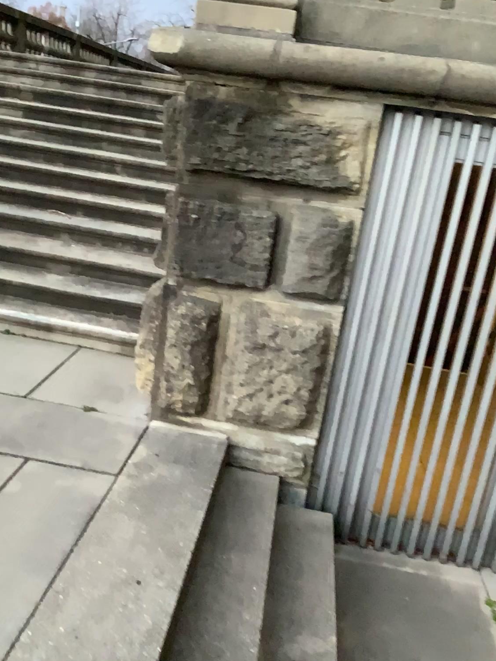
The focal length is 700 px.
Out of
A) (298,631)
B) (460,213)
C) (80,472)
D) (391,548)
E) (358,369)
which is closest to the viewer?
(298,631)

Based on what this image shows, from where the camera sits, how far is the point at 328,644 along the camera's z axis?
8.49 ft

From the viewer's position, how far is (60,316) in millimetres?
4543

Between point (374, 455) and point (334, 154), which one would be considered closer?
point (334, 154)

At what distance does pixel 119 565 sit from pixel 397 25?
244 centimetres

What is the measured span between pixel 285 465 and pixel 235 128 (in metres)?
1.62

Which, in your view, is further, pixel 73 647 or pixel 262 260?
pixel 262 260

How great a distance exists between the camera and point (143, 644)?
199 centimetres

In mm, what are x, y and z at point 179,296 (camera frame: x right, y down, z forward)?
(-323, -158, 3299)

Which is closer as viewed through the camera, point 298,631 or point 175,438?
point 298,631

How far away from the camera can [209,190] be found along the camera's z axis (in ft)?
10.3

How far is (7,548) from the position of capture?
7.67 feet

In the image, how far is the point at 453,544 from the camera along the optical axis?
11.8 ft

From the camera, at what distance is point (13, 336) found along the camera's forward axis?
4.29 meters

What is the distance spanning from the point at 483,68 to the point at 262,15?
0.94 meters

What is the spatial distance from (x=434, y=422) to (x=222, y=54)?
1941 millimetres

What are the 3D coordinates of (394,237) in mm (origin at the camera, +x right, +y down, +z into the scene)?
(668, -425, 3236)

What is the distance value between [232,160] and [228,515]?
5.04 feet

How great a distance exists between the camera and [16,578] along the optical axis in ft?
7.22

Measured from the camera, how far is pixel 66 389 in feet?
12.1

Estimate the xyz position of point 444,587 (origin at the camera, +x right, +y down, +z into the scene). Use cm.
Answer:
(96, 126, 341)

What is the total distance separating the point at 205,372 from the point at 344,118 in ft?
4.26

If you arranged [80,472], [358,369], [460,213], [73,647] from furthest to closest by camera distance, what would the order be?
[358,369] > [460,213] > [80,472] > [73,647]
